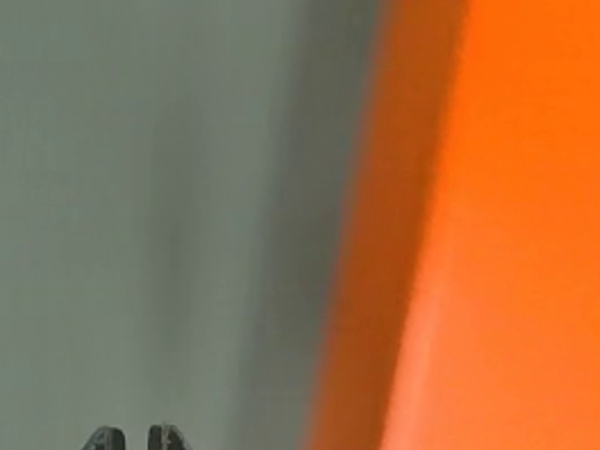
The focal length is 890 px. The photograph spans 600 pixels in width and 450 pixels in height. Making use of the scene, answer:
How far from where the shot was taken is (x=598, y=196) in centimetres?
19.7

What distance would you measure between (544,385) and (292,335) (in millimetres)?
56

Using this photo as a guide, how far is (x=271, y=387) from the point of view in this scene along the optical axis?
0.651ft

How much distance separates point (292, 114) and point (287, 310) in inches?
1.64

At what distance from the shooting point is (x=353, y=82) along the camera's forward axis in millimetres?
191

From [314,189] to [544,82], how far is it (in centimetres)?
4.9

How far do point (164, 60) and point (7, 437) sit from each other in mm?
90

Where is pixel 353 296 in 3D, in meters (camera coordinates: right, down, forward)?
(0.011, 0.015, 0.190)

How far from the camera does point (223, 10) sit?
186mm

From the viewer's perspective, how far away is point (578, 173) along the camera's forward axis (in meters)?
0.194

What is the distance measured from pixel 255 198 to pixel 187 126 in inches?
0.83

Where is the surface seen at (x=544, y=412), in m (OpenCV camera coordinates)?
(0.053, 0.042, 0.202)

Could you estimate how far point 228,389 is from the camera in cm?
19.7

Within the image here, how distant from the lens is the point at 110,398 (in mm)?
194

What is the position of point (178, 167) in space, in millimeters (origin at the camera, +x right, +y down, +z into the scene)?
(-26, -12, 189)

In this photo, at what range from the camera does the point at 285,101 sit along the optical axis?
19.0 centimetres

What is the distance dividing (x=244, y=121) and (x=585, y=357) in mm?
90

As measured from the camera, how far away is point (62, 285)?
189 mm
